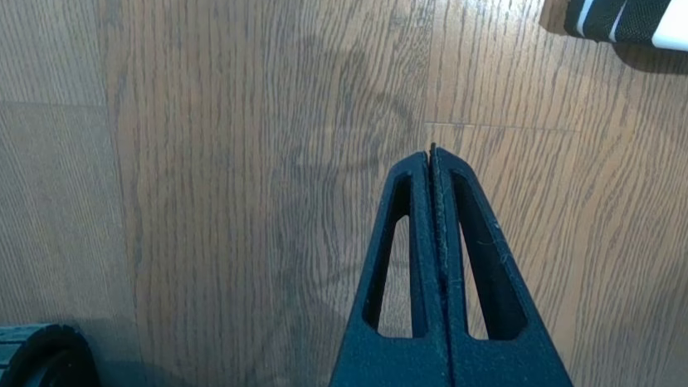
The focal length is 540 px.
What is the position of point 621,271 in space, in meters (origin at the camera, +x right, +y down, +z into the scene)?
(0.247, 0.069, 0.458)

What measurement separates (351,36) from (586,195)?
0.767ft

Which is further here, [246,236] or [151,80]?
[246,236]

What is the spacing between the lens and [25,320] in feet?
1.71

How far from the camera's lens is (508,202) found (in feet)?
1.44

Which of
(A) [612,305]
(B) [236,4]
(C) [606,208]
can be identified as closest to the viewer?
(B) [236,4]

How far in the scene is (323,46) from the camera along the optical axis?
1.333ft

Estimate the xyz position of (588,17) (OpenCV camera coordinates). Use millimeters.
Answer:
(155, -113, 326)

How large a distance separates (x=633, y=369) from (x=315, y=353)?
309 millimetres

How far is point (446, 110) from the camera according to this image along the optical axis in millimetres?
416

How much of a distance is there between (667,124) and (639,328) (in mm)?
196

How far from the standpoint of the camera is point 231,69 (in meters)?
0.42

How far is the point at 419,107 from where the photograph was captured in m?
0.42

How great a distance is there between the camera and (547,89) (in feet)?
1.33

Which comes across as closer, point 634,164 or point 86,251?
point 634,164

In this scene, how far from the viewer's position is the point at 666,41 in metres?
0.28

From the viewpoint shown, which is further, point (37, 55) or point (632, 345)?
point (632, 345)

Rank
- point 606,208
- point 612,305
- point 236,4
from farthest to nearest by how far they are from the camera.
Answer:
point 612,305 → point 606,208 → point 236,4

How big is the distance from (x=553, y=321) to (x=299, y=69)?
1.049ft

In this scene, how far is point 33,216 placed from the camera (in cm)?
47.9

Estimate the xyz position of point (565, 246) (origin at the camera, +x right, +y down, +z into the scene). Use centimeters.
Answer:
(19.2, 4.6, 45.2)

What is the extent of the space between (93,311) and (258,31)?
304 mm

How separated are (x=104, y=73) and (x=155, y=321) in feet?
0.75
